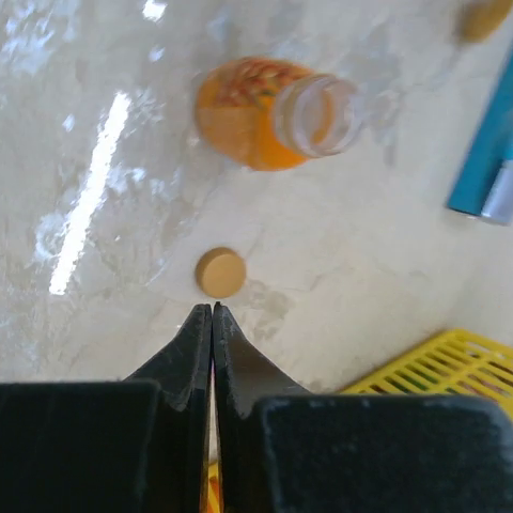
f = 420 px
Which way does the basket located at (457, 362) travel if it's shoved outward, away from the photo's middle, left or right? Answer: right
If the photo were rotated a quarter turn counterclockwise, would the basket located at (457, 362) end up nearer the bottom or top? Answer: top
